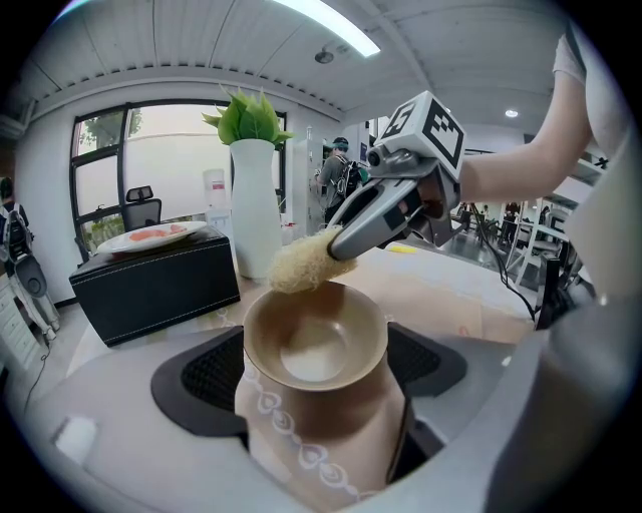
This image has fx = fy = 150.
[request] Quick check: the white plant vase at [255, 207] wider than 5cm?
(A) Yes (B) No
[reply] (A) Yes
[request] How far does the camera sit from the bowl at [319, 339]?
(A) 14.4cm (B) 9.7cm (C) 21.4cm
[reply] (A) 14.4cm
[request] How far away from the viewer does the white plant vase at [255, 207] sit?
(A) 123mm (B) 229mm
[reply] (B) 229mm
